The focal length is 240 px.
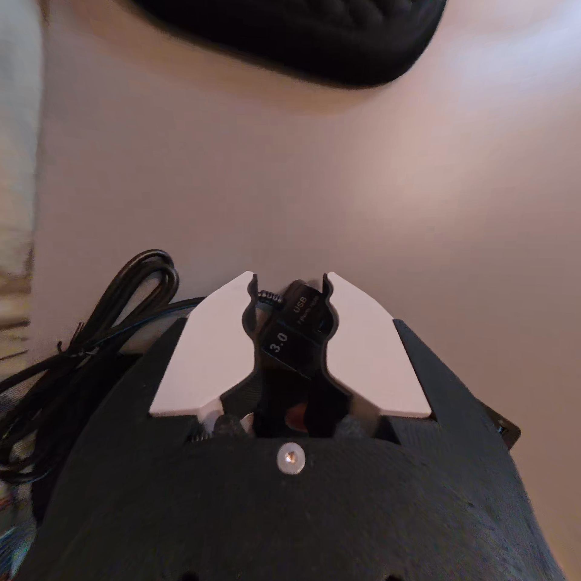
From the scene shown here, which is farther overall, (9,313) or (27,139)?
(9,313)

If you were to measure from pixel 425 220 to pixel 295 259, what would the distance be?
0.286 feet

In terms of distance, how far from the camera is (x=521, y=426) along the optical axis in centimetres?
17.7

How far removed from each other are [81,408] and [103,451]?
0.108 meters

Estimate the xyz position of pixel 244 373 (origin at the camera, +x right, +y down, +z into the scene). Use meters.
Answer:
(-0.014, 0.024, 0.072)

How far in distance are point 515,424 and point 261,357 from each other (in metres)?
0.192

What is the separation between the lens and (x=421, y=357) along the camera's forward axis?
0.256ft

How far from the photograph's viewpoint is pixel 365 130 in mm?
147

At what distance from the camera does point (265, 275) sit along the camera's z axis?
15.1 cm

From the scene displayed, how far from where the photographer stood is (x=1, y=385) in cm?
12.6

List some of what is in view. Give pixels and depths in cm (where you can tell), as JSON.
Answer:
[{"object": "black cable", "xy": [126, 301]}, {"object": "hub", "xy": [292, 333], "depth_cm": 13.4}, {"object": "table", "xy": [314, 188], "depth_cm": 14.8}]

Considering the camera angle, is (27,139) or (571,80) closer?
(27,139)

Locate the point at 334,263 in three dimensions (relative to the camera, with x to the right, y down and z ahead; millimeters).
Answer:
(28, -17, 154)

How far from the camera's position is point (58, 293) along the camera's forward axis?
0.141m

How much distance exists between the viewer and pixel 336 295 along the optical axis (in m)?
0.106

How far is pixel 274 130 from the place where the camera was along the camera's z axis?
0.468ft

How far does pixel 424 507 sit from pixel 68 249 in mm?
189
